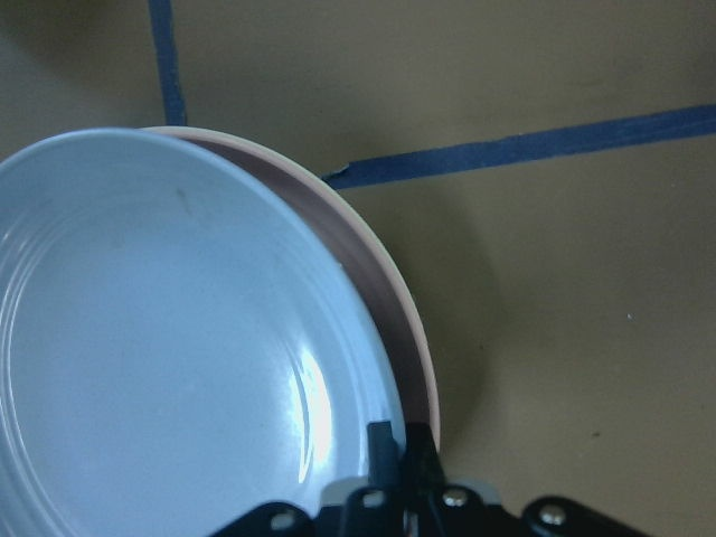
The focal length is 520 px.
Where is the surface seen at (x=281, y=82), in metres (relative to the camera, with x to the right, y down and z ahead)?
(-0.033, -0.072, 0.205)

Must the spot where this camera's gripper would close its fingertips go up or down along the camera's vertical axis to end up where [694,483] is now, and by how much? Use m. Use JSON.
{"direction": "down", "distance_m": 0.020}

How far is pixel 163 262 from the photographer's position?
7.78 inches

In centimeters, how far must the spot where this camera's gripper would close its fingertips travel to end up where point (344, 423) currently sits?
3.6

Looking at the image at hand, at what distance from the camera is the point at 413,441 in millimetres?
145

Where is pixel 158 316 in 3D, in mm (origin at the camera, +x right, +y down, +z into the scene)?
(-81, 20, 203)

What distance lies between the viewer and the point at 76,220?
0.647 ft

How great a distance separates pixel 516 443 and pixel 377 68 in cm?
15.4

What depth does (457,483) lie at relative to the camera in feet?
0.39

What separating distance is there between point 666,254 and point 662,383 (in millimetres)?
47

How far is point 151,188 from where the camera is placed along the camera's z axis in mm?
185

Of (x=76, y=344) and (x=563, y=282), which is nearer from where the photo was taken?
(x=563, y=282)

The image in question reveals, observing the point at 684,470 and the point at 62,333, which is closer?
the point at 684,470

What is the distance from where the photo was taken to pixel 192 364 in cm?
20.9

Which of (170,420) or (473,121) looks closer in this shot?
(473,121)

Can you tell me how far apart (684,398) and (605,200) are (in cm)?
7.7

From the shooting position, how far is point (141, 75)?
21.8 cm

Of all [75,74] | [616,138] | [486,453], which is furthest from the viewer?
[75,74]

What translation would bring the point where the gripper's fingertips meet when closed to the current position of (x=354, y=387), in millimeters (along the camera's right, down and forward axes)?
(-15, -15, 28)

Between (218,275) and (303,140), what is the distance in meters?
0.06

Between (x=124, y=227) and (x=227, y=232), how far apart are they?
4.2 centimetres

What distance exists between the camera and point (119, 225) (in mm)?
196

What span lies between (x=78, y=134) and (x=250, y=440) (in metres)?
0.13

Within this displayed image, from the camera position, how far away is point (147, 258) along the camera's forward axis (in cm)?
19.8

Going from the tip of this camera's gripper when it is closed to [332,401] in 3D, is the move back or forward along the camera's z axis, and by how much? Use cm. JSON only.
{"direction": "forward", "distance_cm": 3.0}

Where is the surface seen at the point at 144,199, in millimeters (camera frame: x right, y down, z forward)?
(-80, -24, 189)

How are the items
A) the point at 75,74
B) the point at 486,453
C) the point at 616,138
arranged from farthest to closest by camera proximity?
the point at 75,74 > the point at 486,453 > the point at 616,138
